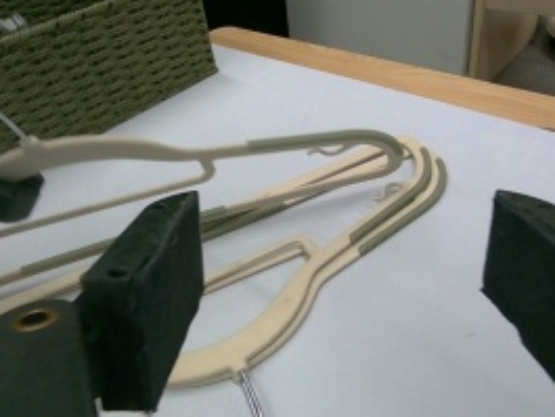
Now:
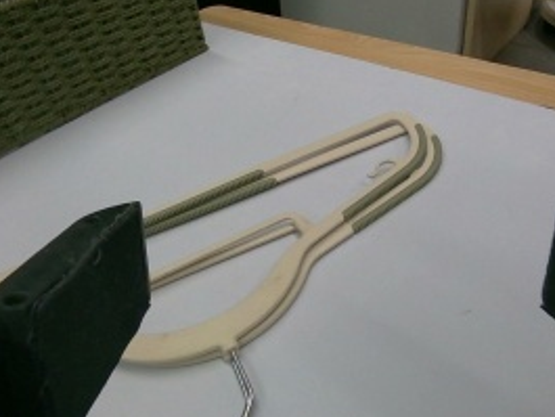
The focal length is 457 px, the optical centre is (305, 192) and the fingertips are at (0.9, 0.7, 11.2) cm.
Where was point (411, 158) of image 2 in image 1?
[416, 181]
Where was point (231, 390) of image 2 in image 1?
[240, 411]
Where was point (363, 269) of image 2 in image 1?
[369, 291]
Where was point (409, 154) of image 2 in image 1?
[414, 177]
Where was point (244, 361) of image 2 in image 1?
[254, 382]
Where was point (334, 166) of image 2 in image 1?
[342, 189]
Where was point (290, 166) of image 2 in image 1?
[299, 189]
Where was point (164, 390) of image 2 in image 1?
[176, 410]
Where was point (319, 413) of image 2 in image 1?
out of view
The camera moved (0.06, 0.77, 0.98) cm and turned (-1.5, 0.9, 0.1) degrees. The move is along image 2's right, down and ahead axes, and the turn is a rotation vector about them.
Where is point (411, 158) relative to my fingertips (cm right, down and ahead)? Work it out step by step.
In image 1: (416, 181)
Lens distortion: small
Without the rotation = (416, 181) rotated by (1.5, -0.9, -0.1) degrees = (409, 169)
Parallax in y = 169 - 158 = 11 px
Pixels from centre = 169 - 192 = -23 px
Depth = (focal length × move down - pixels from centre × move ahead) / parallax = (457 × 0.77 - (-23) × 0.98) / 11 = (351.89 - (-22.54)) / 11 = 374.43 / 11 = 34.0 cm
Right of the camera = (x - centre x) × depth / focal length = (411 - 305) × 34.0 / 457 = 7.9 cm
Down from the camera = (y - centre y) × depth / focal length = (158 - 192) × 34.0 / 457 = -2.5 cm
Offset = (right, down, depth) - fingertips = (7.9, -2.5, 34.0) - (0.9, 0.7, 11.2) = (7.0, -3.2, 22.8) cm
Between the fingers? no
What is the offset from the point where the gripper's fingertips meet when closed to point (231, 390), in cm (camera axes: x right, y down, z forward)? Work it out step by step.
In image 1: (240, 411)
Lens distortion: small
Without the rotation = (240, 411) rotated by (1.5, -0.9, -0.1) degrees = (234, 397)
Parallax in y = 397 - 390 = 7 px, too small to triangulate
Depth ≈ 22.7 cm
Right of the camera = (x - centre x) × depth / focal length = (231 - 305) × 22.7 / 457 = -3.7 cm
Down from the camera = (y - centre y) × depth / focal length = (390 - 192) × 22.7 / 457 = 9.8 cm
Offset = (right, down, depth) - fingertips = (-3.7, 9.8, 22.7) - (0.9, 0.7, 11.2) = (-4.6, 9.1, 11.5) cm
Between the fingers? no
